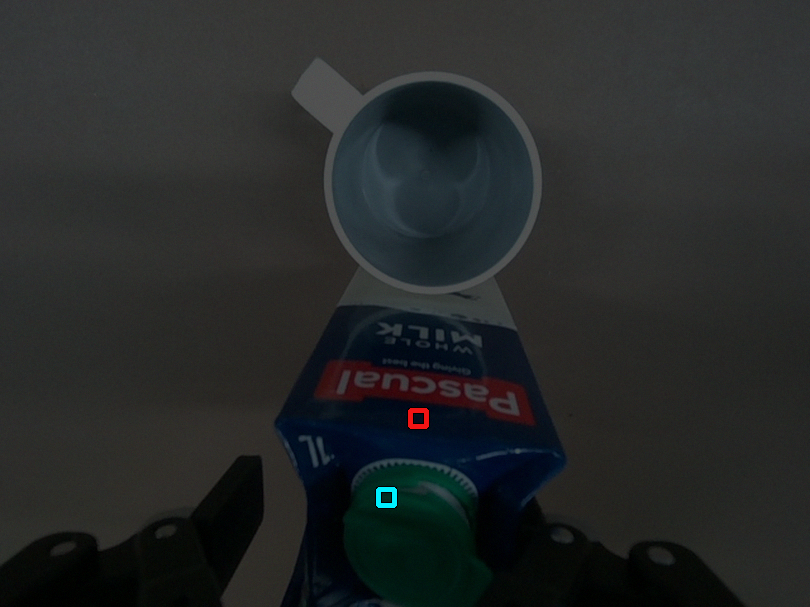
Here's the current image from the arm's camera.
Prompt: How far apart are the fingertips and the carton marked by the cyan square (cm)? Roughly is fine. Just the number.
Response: 6

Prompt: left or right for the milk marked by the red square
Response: right

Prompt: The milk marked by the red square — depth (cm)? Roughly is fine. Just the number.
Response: 12

